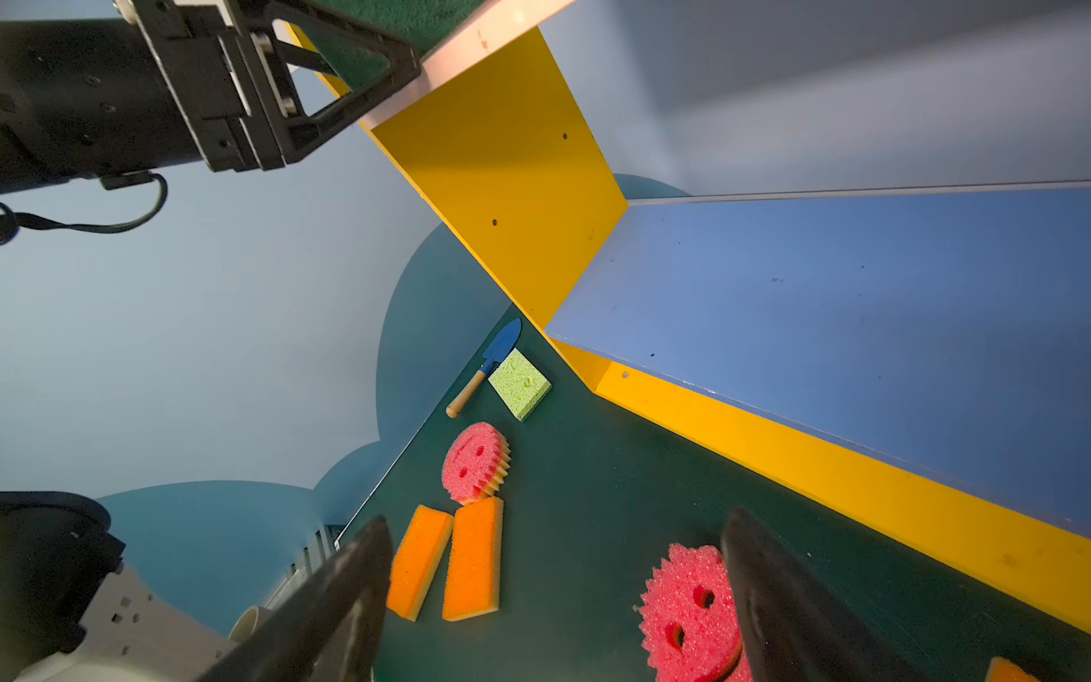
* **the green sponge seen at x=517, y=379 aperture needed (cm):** 7.0
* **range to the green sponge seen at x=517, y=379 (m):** 0.626
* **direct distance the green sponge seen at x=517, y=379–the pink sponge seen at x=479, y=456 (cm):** 12.7
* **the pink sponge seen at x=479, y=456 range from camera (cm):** 55.3
